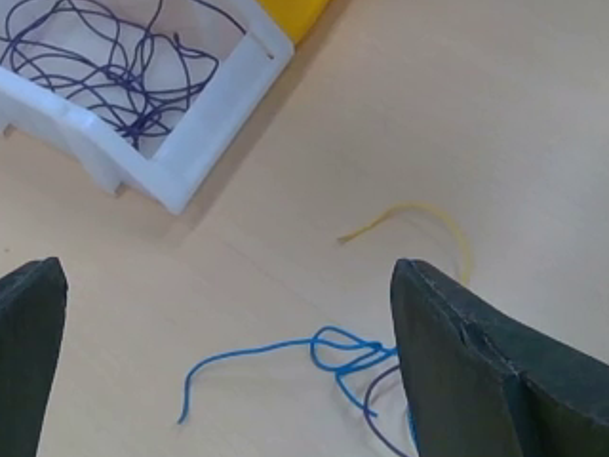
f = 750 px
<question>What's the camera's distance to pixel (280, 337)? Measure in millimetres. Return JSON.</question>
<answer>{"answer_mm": 373}</answer>
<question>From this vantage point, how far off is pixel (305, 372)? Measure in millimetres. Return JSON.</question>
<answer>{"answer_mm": 364}</answer>
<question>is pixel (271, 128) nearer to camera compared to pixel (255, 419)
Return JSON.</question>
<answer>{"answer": false}</answer>
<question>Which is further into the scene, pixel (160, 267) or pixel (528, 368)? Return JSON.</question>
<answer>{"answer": "pixel (160, 267)"}</answer>
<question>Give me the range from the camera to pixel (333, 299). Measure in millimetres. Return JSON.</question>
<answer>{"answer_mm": 380}</answer>
